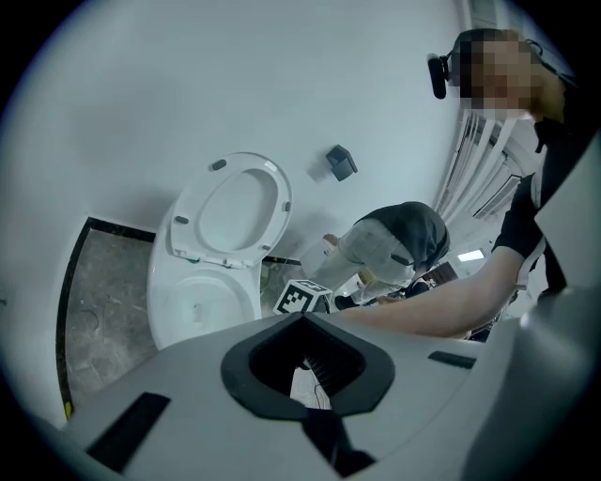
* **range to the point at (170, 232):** 0.344 metres
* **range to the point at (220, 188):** 0.372 metres
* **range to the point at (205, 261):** 0.476 metres
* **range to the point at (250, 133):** 0.535 metres
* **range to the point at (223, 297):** 0.559 metres
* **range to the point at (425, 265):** 0.633 metres
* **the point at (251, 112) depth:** 0.463 metres
